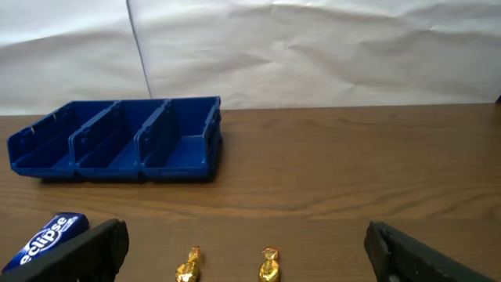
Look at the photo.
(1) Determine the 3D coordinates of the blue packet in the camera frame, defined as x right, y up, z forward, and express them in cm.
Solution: (-22.4, -10.3, 27.7)
